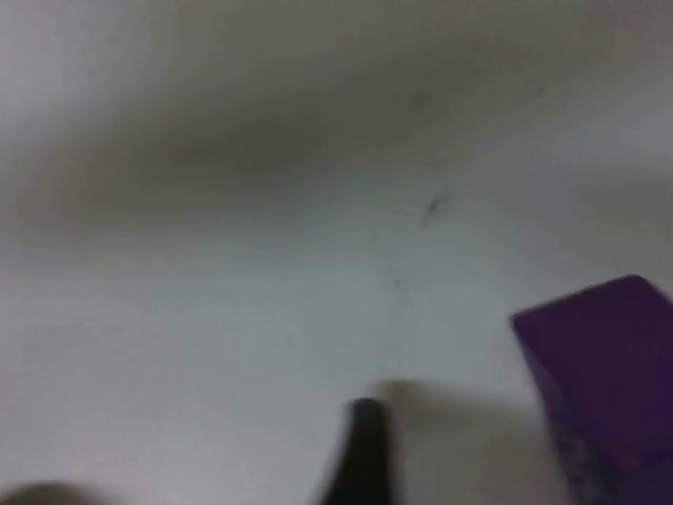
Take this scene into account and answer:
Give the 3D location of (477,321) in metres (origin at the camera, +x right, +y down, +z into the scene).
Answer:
(0.030, 0.011, 0.135)

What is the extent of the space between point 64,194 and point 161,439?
0.056 metres

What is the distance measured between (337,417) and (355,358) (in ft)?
0.041

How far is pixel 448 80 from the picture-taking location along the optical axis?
0.143 meters

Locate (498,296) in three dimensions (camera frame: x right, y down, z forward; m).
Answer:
(0.035, 0.005, 0.136)

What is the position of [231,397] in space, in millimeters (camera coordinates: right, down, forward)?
(-21, 26, 132)

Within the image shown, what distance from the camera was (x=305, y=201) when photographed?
0.139 metres

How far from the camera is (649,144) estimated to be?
0.140 meters

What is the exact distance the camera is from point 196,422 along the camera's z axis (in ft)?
0.431

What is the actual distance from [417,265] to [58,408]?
0.080m

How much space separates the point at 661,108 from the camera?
0.141 meters

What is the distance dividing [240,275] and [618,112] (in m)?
0.090

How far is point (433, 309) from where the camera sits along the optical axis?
0.135 m

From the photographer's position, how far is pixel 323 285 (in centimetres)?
13.6

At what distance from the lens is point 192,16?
0.144 m

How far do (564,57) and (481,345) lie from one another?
6.7cm

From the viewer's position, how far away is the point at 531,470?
129mm
